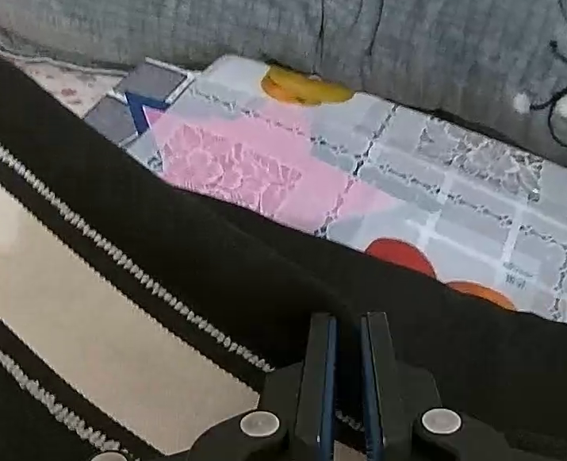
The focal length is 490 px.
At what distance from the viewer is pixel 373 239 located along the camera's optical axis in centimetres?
22.9

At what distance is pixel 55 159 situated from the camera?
0.154 m

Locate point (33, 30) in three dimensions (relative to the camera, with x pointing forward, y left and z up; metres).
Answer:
(0.323, 0.200, 0.150)

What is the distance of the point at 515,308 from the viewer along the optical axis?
20.7cm

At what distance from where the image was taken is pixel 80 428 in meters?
0.122

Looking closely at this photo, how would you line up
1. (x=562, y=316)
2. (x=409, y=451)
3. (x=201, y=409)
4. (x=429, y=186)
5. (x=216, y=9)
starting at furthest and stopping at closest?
(x=216, y=9)
(x=429, y=186)
(x=562, y=316)
(x=201, y=409)
(x=409, y=451)

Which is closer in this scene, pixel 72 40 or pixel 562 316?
pixel 562 316

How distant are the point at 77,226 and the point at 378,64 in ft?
0.763

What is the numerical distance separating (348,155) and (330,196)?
0.031 meters

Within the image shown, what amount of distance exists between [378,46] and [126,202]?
22.1 centimetres

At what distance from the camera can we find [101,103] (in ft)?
0.913

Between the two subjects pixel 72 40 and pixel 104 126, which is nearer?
pixel 104 126

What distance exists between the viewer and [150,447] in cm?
12.0

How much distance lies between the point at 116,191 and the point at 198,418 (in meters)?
0.074

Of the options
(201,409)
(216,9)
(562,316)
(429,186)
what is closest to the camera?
(201,409)

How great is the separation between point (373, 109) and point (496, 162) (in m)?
0.081

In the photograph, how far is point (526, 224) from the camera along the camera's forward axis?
0.778ft

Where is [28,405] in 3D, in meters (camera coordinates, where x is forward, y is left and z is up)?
(0.126, 0.077, -0.053)

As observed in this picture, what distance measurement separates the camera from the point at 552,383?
0.170 metres

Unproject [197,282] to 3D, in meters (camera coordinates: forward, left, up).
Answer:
(0.142, 0.026, -0.015)

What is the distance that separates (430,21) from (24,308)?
277 mm

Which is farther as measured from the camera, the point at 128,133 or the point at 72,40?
the point at 72,40

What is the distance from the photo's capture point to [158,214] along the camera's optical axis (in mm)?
149
